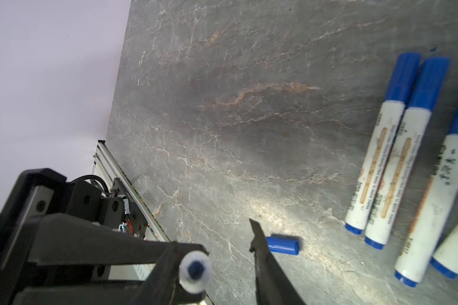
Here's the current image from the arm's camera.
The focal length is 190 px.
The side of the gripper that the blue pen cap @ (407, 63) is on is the right.
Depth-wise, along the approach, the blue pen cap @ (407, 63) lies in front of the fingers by 0.090 m.
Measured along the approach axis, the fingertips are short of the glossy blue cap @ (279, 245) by 0.072 m.
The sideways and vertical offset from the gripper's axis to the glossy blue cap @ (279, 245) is 0.067 m right and 0.094 m down.
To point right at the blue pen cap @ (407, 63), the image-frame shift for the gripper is up.
